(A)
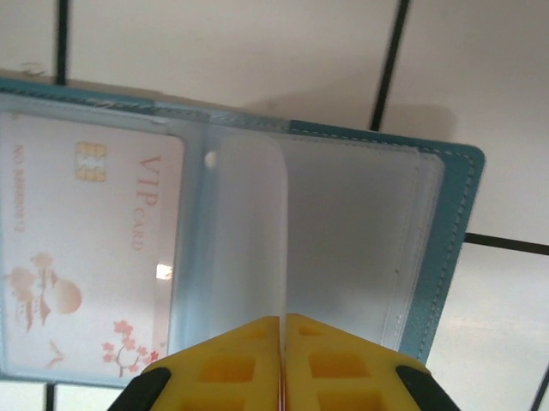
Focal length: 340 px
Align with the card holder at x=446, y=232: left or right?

right

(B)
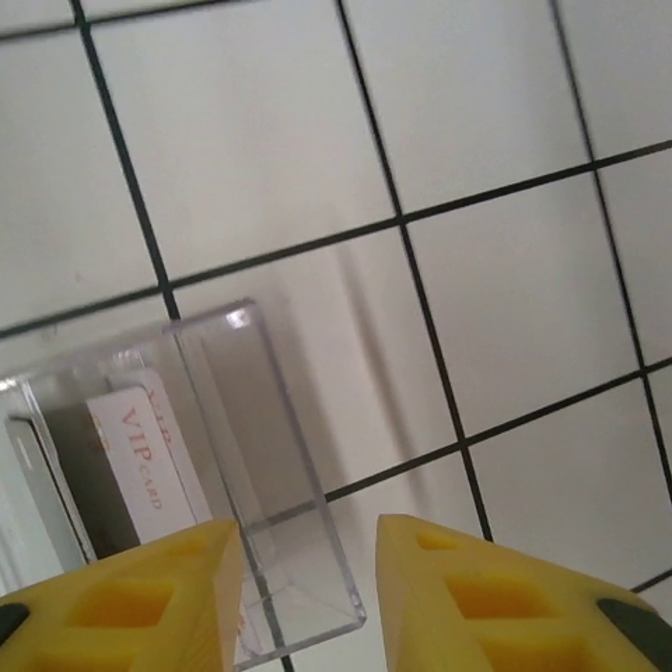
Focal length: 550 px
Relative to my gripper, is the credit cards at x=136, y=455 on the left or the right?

left

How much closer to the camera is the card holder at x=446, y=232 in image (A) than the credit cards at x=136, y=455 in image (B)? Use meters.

0.046 m

